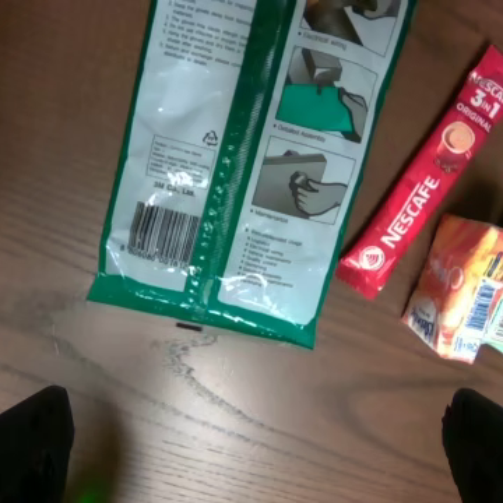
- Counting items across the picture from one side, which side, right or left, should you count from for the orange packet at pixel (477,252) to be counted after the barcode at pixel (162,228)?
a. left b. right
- a
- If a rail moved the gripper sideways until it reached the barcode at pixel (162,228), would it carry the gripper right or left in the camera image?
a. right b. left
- b
